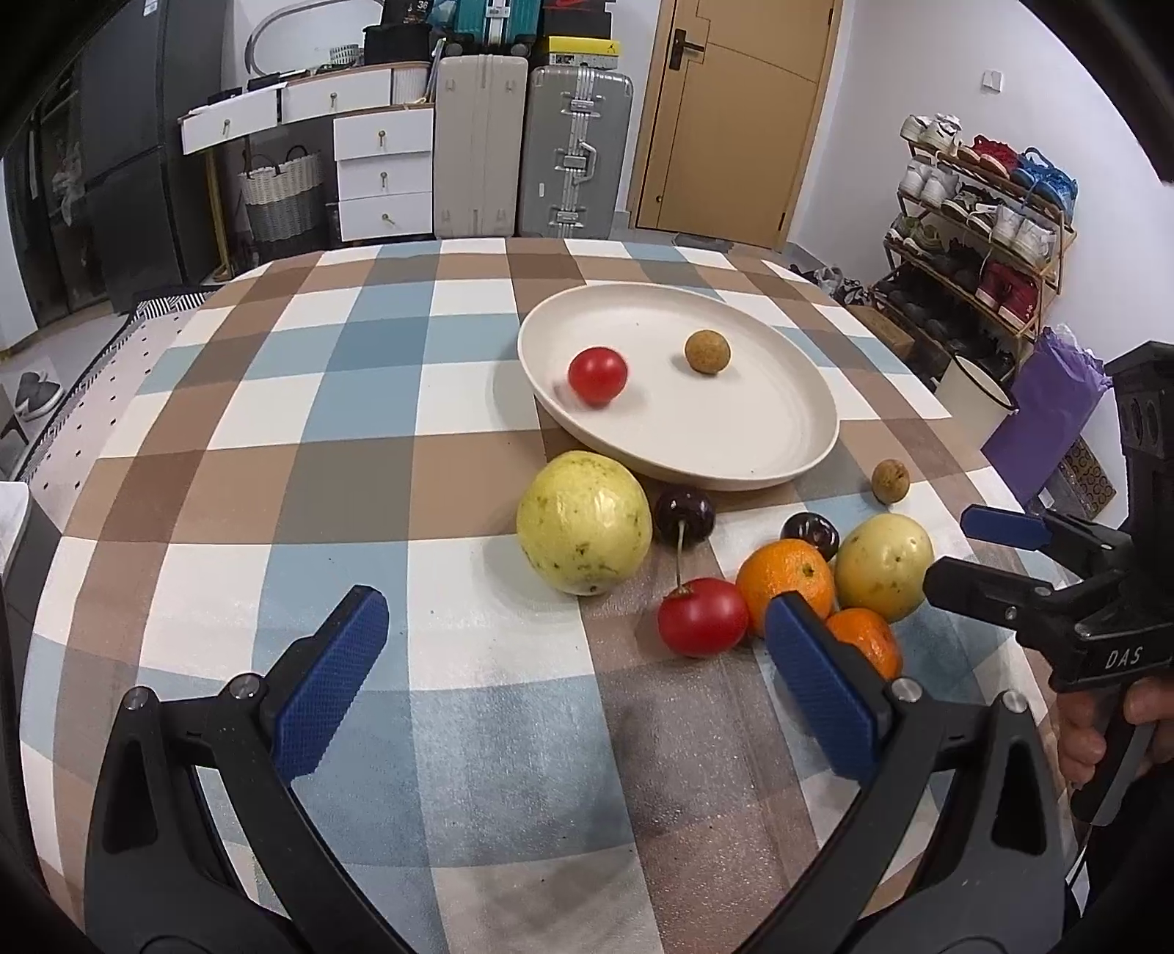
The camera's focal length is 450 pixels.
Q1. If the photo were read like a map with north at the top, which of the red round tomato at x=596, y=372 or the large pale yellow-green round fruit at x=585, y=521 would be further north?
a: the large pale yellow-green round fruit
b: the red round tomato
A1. b

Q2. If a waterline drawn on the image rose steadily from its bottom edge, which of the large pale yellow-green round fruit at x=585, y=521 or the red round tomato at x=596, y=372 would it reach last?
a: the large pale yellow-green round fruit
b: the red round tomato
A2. b

